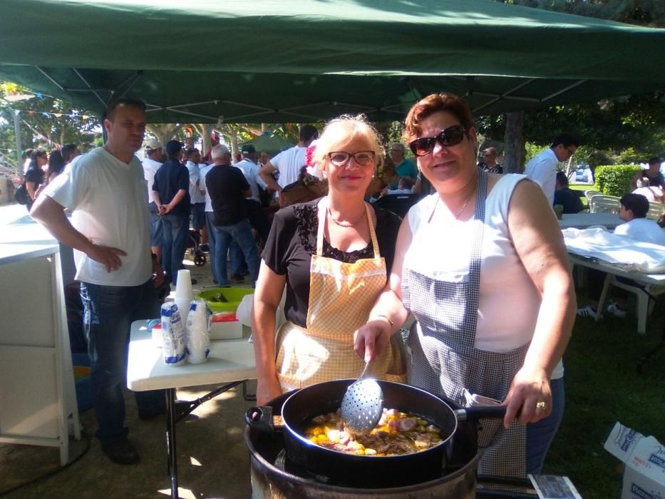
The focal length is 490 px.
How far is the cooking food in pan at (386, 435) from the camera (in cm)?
116.6
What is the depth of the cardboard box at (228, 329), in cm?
216.2
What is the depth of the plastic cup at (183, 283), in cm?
197.0
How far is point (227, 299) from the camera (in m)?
2.504
